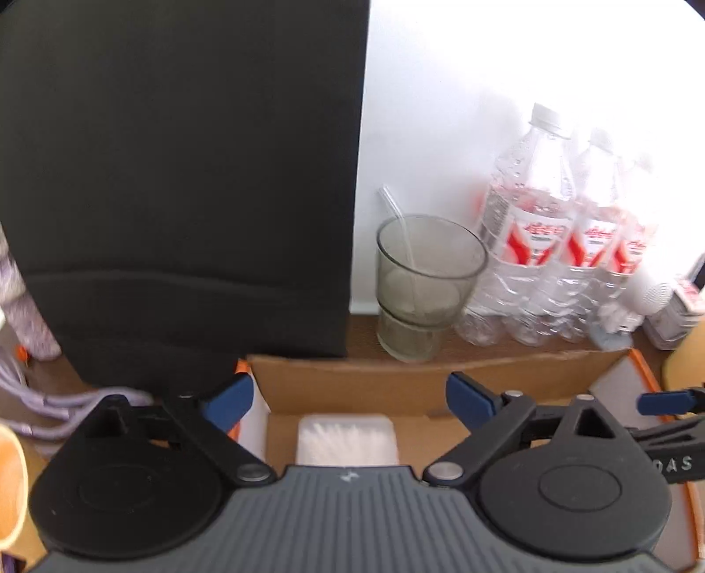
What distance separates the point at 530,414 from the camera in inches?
3.16

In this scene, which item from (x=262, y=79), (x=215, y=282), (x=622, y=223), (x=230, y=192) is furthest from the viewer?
(x=622, y=223)

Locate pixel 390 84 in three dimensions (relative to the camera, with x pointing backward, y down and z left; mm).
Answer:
(-192, -144, -27)

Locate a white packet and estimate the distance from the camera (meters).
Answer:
(348,439), 0.186 meters

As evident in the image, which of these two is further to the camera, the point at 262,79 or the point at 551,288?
the point at 551,288

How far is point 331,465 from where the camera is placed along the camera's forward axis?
0.568 feet

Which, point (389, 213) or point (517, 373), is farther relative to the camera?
point (389, 213)

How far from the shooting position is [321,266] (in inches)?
5.94

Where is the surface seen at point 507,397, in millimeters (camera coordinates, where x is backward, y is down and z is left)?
(-97, 34, -52)

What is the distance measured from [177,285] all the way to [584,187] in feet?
0.94

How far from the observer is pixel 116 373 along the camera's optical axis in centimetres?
21.6

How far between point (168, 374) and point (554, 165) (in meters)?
0.32

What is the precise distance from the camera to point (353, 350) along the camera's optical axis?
28.7 centimetres

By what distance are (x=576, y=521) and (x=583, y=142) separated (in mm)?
264

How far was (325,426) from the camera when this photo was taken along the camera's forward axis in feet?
0.63

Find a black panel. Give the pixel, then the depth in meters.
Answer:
(176, 176), 0.120 meters

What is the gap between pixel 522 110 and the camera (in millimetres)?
197

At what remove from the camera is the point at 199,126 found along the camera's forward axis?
0.11 m

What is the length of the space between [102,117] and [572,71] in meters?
0.31
